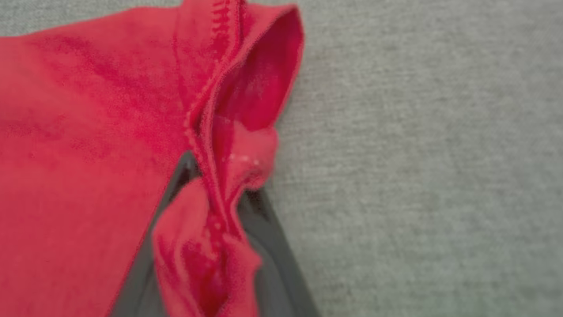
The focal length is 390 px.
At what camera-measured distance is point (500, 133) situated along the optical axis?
106 millimetres

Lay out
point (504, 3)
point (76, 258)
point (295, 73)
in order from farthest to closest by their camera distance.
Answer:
1. point (504, 3)
2. point (295, 73)
3. point (76, 258)

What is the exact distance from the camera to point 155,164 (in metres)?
0.10

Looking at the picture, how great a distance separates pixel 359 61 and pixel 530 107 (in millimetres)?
45

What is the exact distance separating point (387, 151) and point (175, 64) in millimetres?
59

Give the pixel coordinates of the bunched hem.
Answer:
[208, 269]

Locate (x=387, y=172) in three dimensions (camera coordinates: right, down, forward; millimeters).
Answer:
(26, 3, 100)

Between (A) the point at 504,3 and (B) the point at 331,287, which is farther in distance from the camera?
(A) the point at 504,3

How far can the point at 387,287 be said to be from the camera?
3.46 inches

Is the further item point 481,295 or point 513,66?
point 513,66

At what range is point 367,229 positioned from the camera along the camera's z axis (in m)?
0.09

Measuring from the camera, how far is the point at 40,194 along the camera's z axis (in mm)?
93

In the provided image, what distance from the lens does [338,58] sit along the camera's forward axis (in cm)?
11.7

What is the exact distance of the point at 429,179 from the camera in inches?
3.91

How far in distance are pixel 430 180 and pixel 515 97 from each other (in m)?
0.04

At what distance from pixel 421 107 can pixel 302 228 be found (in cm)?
4.7

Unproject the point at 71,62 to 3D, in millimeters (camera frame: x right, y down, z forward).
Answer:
(-63, -29, 106)

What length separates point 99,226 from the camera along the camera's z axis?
0.09 metres
